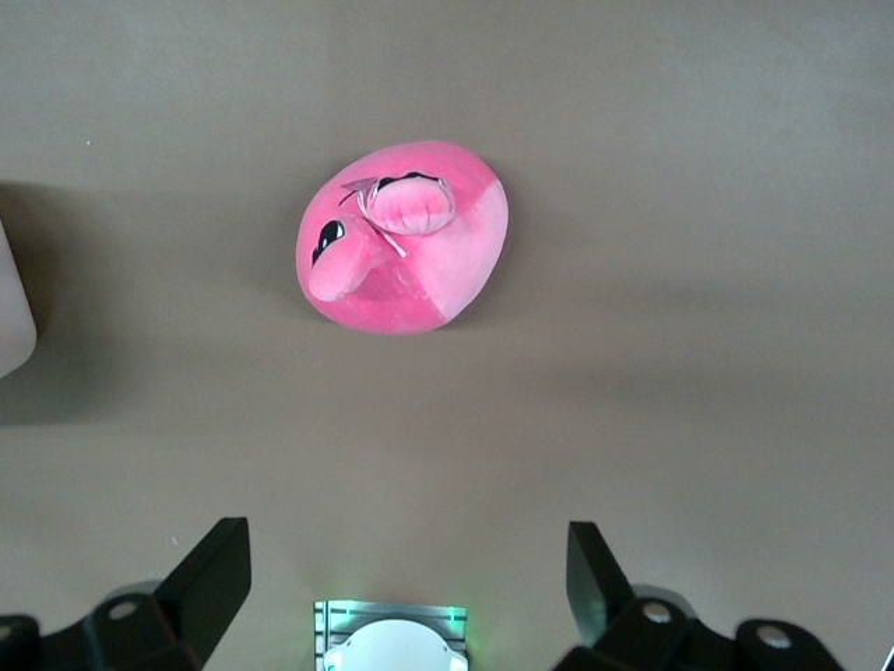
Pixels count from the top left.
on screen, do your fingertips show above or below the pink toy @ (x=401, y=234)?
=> below
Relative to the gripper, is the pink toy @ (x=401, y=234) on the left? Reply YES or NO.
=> YES
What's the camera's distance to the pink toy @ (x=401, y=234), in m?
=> 0.373 m
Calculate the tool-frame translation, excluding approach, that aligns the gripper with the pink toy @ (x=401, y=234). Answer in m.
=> left 0.021 m, then up 0.106 m
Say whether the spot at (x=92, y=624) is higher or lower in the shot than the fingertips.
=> lower
